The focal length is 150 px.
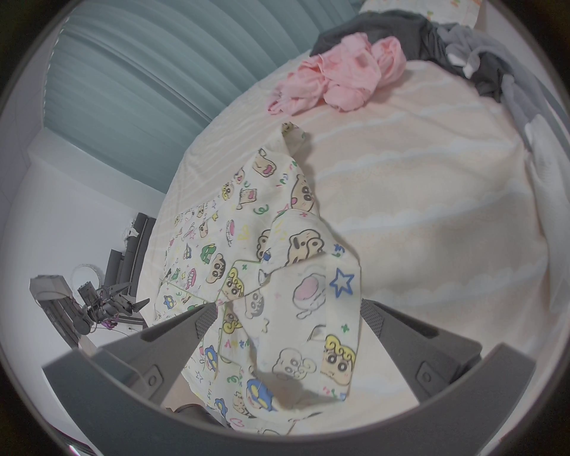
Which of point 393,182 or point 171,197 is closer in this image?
point 393,182

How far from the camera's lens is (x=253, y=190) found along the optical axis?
8.69 inches

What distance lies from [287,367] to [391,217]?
0.19m

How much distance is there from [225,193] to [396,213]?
0.936ft

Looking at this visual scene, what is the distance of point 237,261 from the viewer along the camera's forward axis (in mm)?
213

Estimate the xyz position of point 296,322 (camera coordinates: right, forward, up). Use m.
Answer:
(0.012, 0.147, -0.100)

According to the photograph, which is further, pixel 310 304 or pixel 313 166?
pixel 313 166

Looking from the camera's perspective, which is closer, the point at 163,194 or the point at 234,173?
the point at 234,173

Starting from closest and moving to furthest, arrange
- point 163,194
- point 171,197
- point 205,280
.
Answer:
point 205,280 → point 171,197 → point 163,194

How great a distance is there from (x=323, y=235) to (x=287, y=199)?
0.08 metres

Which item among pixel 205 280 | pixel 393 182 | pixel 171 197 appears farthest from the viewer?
pixel 171 197

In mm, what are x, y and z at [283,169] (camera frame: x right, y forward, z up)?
(-1, 208, 82)

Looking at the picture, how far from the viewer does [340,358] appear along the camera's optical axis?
110 mm

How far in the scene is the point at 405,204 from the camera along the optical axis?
126 millimetres

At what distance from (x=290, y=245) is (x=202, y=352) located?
0.27 metres

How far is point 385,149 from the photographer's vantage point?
155 millimetres

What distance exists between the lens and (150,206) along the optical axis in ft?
6.10

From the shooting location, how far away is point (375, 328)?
0.07 metres

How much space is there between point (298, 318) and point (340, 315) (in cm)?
4.5

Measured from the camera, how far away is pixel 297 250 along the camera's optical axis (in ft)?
0.48

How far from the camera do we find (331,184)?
0.602ft

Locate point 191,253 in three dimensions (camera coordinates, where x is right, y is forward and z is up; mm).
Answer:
(-225, 335, -62)

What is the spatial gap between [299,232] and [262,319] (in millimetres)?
121
